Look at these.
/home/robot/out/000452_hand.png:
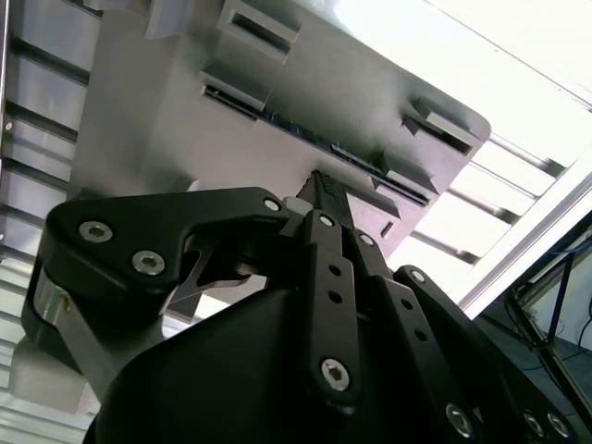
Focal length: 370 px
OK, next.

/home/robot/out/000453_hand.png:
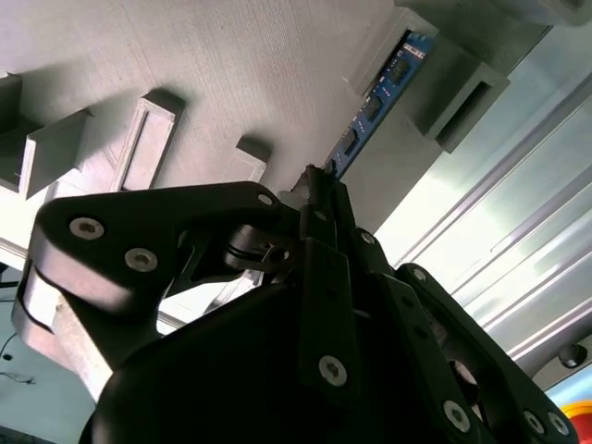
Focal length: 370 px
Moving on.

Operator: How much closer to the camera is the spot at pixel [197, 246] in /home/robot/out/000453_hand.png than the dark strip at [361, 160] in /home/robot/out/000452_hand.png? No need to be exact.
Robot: 106 mm.
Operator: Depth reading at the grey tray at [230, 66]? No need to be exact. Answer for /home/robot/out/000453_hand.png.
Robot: 165 mm.
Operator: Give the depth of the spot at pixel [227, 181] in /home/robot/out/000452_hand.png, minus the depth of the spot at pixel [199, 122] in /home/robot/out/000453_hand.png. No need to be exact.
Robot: 53 mm.
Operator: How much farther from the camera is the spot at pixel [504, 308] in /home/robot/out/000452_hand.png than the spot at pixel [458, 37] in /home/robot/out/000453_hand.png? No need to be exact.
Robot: 1090 mm.
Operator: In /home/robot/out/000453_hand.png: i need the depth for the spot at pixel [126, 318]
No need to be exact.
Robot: 73 mm.
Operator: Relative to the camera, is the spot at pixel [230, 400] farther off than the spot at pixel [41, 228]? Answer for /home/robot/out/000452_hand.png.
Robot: No.
